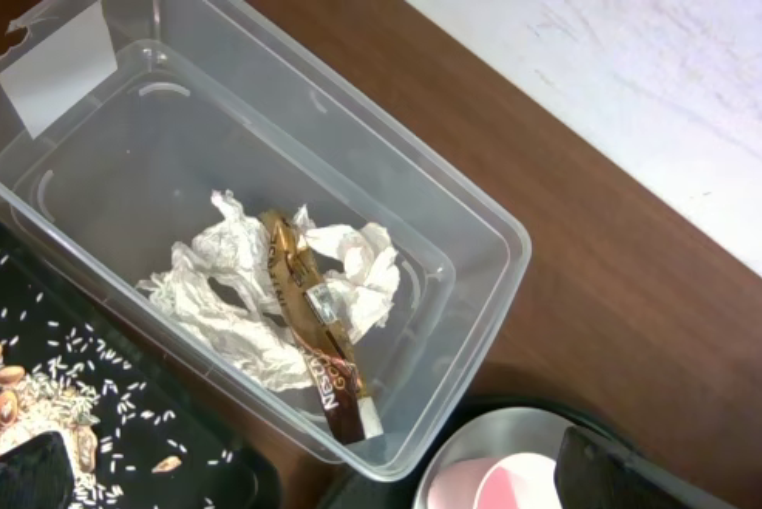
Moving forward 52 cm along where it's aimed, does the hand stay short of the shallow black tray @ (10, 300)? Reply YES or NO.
NO
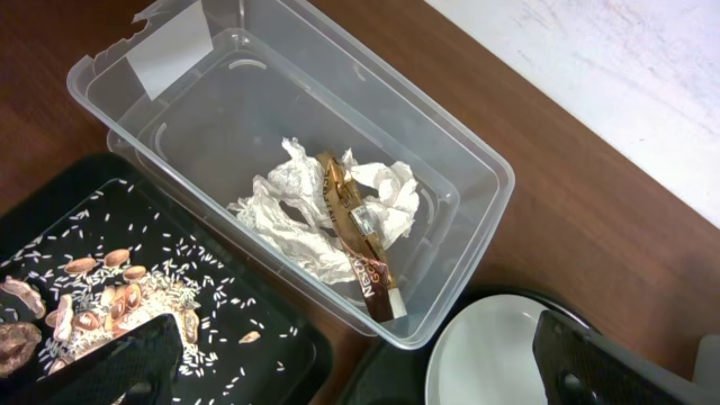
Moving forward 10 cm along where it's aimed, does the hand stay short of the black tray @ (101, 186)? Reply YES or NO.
YES
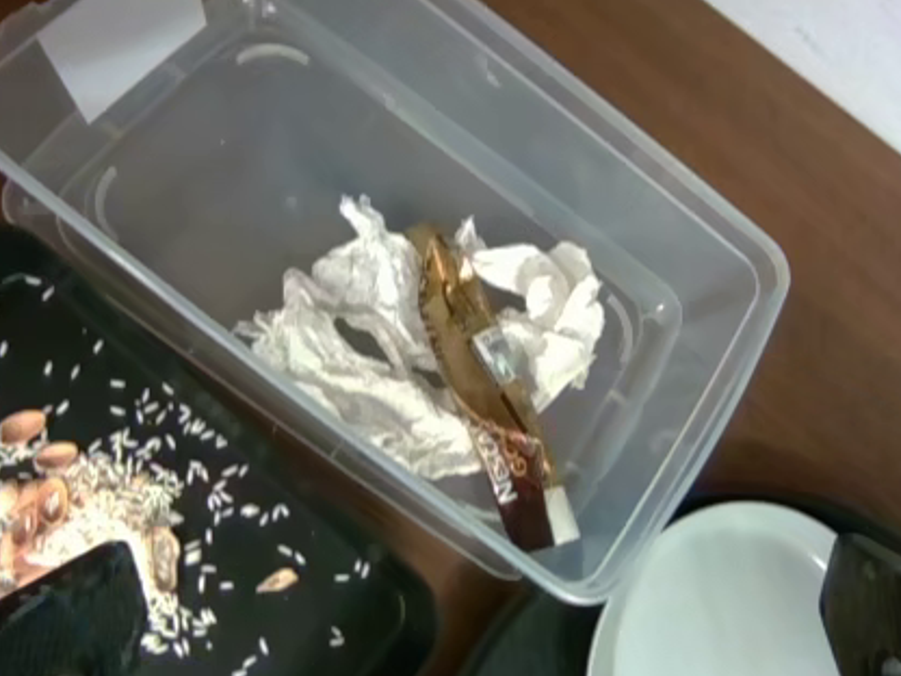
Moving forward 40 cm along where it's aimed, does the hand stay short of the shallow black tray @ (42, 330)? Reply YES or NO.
NO
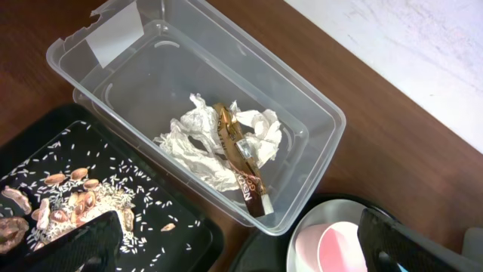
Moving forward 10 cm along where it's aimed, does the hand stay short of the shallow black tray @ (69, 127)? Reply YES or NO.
YES
